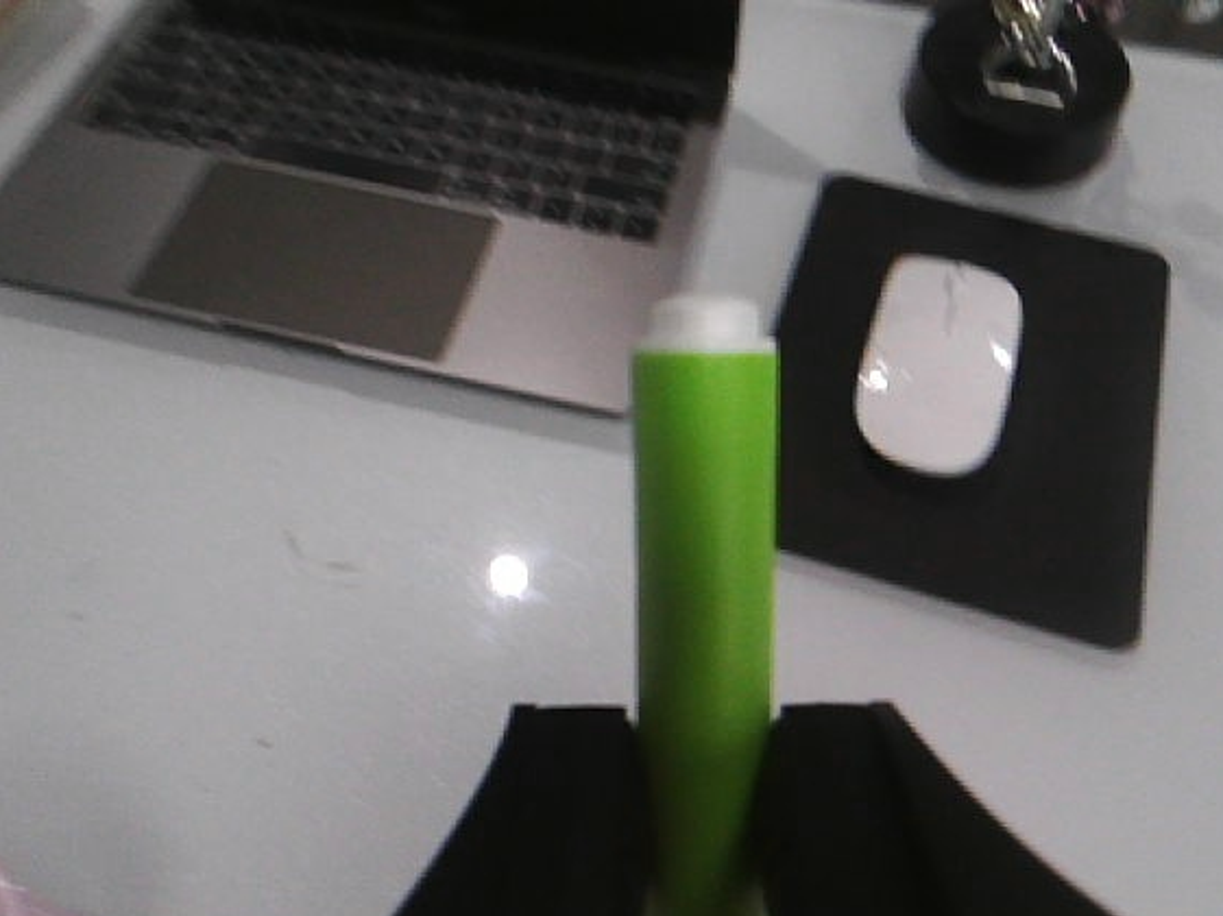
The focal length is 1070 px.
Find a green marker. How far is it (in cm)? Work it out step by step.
Location: (705, 360)
Edges: (639, 671), (770, 671)
Size in pixels = 770 - 639 = 131 px
True size ≈ 1.3 cm
Depth = focal length × true size / size in pixels = 1070 × 1.3 / 131 = 10.6 cm
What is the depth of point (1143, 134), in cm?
55.3
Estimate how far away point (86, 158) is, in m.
0.50
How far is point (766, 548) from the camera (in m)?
0.10
